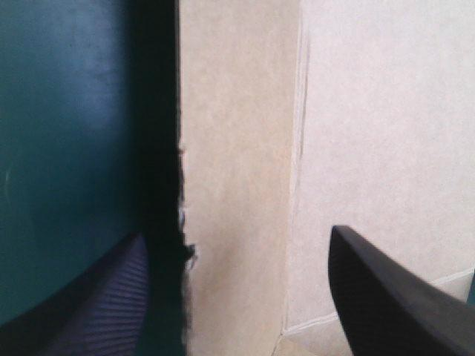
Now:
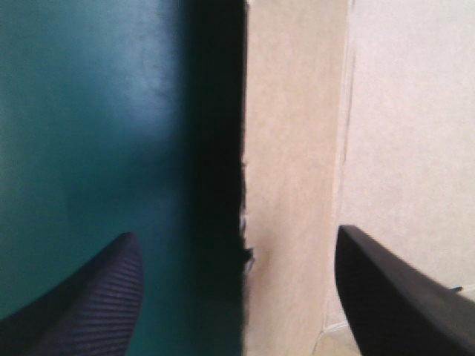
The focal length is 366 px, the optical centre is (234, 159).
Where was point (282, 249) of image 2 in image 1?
[231, 247]
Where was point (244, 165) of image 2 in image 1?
[181, 151]
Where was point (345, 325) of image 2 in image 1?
[305, 327]
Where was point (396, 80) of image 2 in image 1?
[352, 72]
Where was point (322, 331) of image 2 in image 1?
[281, 334]
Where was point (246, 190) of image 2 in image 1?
[185, 180]
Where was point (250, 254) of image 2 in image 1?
[192, 251]
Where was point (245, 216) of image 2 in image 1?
[184, 209]
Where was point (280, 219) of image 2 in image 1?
[227, 213]
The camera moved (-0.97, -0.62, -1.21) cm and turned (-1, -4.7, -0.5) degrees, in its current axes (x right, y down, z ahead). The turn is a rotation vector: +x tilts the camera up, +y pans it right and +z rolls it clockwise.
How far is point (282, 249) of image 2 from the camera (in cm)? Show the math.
In image 1: (231, 247)
Lens distortion: small
Corrected for the turn = (231, 247) rotated by (1, 4.7, 0.5) degrees = (260, 241)
Parallax in x = 260 - 282 = -22 px
Pixels from centre = 260 - 234 = 26 px
Depth = (focal length * move right - pixels from centre * move ahead) / parallax = (366 * (-0.97) - 26 * (-1.21)) / (-22) = (-355.02 - (-31.46)) / (-22) = -323.56 / (-22) = 14.7 cm
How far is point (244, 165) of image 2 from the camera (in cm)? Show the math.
In image 1: (181, 151)
Lens distortion: small
Corrected for the turn = (181, 151) rotated by (1, 4.7, 0.5) degrees = (211, 144)
Parallax in x = 211 - 244 = -33 px
Pixels from centre = 211 - 234 = -23 px
Depth = (focal length * move right - pixels from centre * move ahead) / parallax = (366 * (-0.97) - (-23) * (-1.21)) / (-33) = (-355.02 - 27.83) / (-33) = -382.85 / (-33) = 11.6 cm
